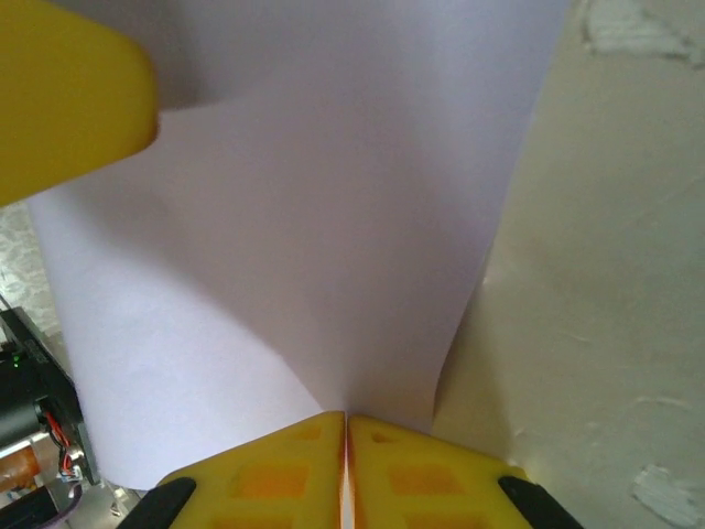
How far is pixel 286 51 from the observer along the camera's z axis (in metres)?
0.067

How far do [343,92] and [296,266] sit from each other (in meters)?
0.033

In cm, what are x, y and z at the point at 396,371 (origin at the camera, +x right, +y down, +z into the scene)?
(0.8, 1.8, 7.7)

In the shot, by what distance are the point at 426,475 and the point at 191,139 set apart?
0.076 metres

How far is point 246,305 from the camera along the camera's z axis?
3.78 inches

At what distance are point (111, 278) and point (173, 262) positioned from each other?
1.9cm

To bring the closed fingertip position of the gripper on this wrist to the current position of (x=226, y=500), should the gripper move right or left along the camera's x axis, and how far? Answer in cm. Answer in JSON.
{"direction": "left", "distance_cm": 1.8}

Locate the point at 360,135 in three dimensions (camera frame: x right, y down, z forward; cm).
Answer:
(0.1, -2.0, 6.5)

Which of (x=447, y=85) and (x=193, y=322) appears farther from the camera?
(x=193, y=322)

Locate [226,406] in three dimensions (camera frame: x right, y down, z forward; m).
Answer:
(-0.031, 0.034, 0.107)

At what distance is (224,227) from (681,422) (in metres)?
0.082

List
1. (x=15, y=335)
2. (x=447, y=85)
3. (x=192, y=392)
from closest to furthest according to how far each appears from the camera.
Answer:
(x=447, y=85) < (x=192, y=392) < (x=15, y=335)

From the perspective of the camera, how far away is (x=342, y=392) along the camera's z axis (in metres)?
0.088

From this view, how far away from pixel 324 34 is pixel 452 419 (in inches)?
2.52

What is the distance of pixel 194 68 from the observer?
0.080m

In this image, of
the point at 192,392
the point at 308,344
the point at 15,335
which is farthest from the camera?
the point at 15,335

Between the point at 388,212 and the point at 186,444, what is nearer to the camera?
the point at 388,212

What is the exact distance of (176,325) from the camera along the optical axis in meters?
0.107

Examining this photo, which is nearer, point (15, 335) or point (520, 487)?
point (520, 487)

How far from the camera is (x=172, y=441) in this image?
11.9cm

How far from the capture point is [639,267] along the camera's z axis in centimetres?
4.8

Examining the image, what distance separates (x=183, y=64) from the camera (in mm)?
81

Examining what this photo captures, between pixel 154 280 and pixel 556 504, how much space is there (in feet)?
0.307

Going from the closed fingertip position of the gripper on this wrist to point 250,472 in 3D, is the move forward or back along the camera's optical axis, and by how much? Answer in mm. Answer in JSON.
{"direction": "back", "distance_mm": 26}

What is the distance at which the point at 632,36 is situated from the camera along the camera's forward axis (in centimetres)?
4.3

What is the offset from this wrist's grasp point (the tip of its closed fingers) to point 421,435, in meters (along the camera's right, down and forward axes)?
(0.012, -0.005, -0.016)

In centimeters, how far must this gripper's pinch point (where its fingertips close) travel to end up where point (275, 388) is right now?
2.1
